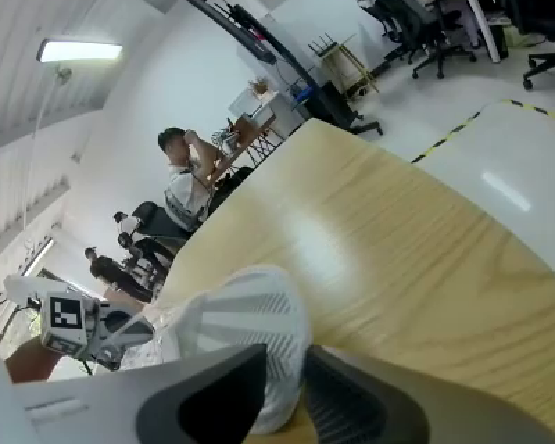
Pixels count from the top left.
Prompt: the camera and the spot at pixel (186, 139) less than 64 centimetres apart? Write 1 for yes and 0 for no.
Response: 0

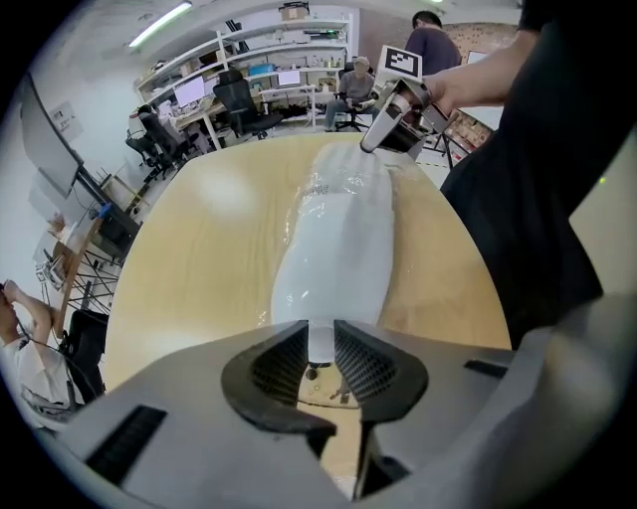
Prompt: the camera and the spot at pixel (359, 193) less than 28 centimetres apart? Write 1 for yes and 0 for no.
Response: 1

